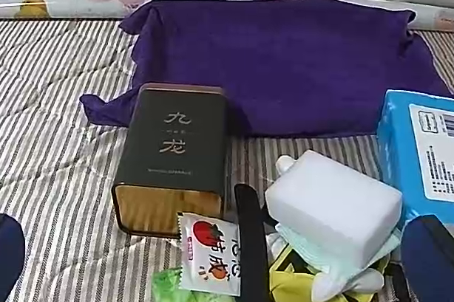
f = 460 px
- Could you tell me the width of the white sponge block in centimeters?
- The white sponge block: about 5.5 cm.
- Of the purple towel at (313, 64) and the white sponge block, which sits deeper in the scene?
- The purple towel sits farther back.
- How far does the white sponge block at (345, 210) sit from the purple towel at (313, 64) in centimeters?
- approx 28.7 cm
